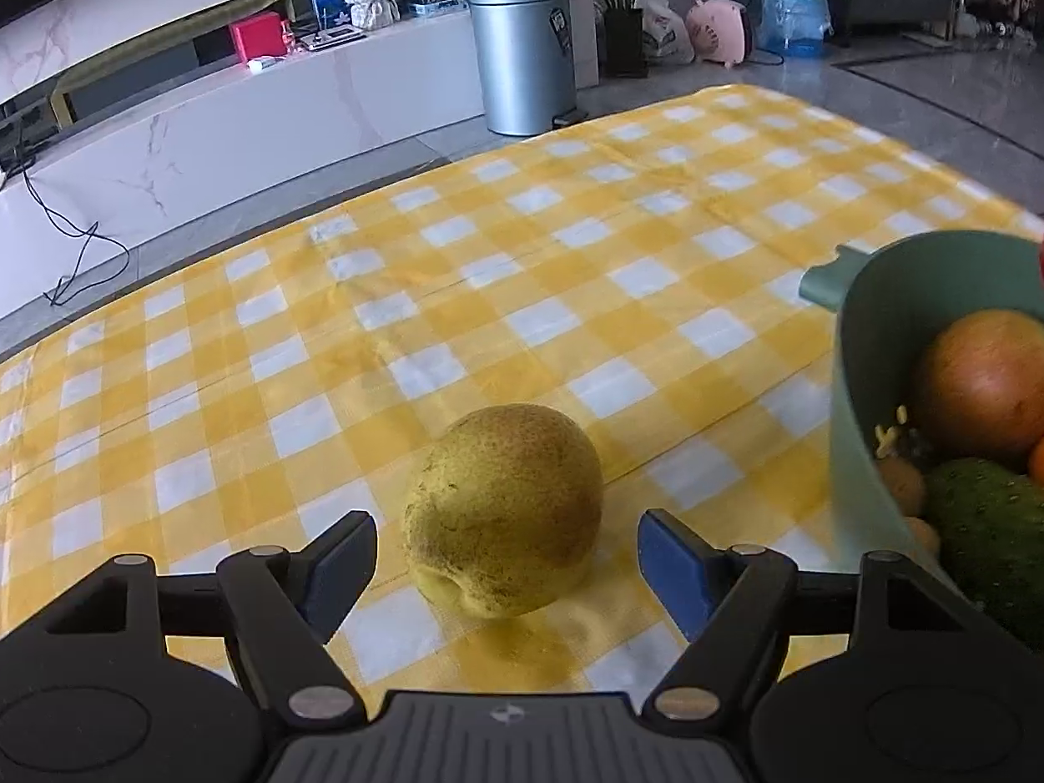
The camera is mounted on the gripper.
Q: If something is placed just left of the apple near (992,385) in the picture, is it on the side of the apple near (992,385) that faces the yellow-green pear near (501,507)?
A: yes
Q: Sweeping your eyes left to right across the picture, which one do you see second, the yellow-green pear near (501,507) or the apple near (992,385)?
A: the apple
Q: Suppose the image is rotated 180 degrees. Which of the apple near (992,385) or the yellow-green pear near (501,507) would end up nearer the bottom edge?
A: the apple
